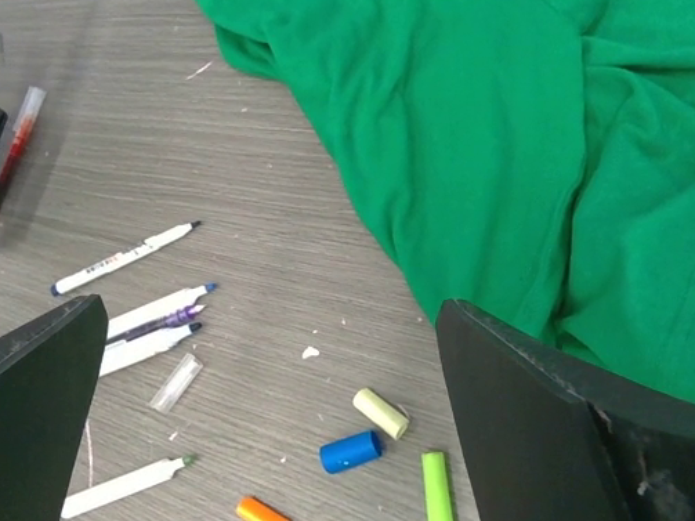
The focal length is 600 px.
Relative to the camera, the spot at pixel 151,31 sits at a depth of 48.1 centimeters.
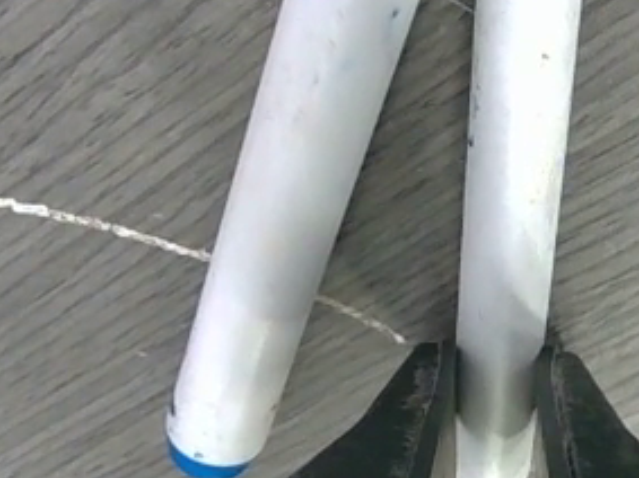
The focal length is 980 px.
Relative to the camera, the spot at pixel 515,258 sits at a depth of 13.0 centimeters.
